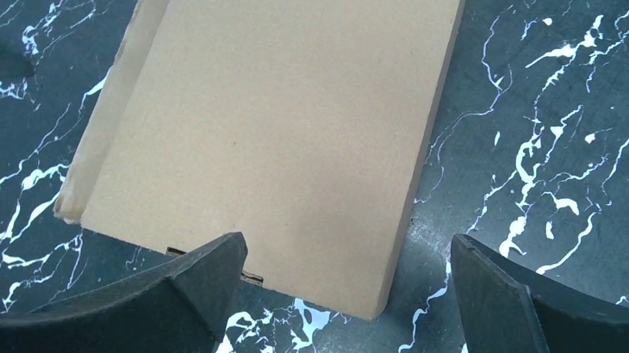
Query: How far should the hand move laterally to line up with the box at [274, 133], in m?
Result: 0.041 m to the left
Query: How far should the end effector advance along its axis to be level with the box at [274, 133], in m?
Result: 0.080 m
